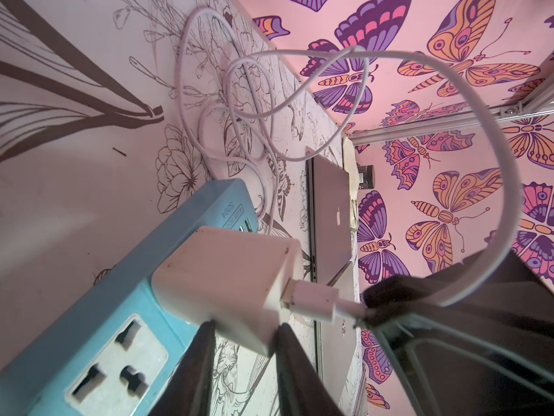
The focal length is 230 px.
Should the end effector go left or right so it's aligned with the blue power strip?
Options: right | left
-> left
